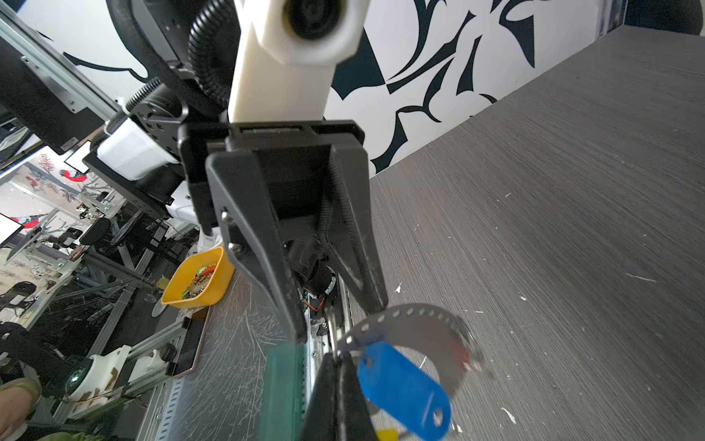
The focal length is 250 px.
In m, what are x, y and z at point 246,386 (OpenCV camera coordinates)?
(-0.176, 0.301, 0.487)

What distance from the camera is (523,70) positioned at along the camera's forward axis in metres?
0.60

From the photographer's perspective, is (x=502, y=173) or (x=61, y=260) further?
(x=61, y=260)

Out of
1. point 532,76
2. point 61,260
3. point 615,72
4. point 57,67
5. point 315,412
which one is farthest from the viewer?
point 61,260

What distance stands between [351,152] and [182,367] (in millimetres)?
723

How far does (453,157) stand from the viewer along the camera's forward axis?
54.8 cm

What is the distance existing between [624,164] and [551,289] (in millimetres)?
218

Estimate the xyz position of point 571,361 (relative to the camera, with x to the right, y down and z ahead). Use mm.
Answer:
(266, 145, 277)

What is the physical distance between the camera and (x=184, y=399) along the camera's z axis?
55.5cm

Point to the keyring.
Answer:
(419, 316)

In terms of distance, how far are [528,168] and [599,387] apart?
1.040 ft

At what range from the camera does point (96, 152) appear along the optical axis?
34.7 cm

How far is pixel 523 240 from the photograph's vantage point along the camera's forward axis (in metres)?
0.38

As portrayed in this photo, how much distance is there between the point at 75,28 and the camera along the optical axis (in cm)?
46.9

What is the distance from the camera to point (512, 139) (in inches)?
19.37

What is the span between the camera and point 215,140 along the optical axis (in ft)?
0.41

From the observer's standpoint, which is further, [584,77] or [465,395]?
[584,77]

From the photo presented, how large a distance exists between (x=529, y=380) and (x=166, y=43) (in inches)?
17.57
